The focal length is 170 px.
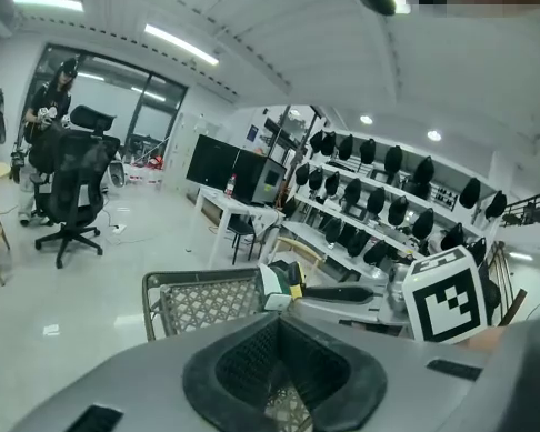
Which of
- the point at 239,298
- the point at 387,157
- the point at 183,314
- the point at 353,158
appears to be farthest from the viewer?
the point at 353,158

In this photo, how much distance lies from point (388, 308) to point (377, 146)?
1.771 m

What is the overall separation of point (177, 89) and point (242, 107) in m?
1.630

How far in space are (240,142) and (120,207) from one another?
11.377 feet

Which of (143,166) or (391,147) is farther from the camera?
(143,166)

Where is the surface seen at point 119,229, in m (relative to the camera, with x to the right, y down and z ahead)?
(-1.714, 0.112, 1.546)

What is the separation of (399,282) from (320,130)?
6.459 ft

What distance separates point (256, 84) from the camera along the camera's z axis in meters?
3.078

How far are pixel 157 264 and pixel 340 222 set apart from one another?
1.787 metres

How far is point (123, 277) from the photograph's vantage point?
1.052 m

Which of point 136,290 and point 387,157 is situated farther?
point 387,157

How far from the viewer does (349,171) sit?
1.534 m

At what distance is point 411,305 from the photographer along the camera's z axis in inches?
3.90

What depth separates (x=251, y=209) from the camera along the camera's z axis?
1.505 meters

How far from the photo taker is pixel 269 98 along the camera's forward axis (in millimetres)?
3259

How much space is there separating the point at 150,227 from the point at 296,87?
328.5cm

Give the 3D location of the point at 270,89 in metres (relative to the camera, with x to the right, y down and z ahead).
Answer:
(-0.003, -2.618, 3.070)

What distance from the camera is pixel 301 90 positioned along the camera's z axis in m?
2.693

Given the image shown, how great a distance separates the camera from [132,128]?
2984 mm

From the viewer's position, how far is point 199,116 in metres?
3.255

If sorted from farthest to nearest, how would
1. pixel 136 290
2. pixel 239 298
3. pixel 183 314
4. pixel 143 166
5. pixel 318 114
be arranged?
1. pixel 318 114
2. pixel 143 166
3. pixel 136 290
4. pixel 239 298
5. pixel 183 314

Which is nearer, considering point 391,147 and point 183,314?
point 183,314

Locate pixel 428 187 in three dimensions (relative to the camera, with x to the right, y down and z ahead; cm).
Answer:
(141.7, -29.7, 116.9)
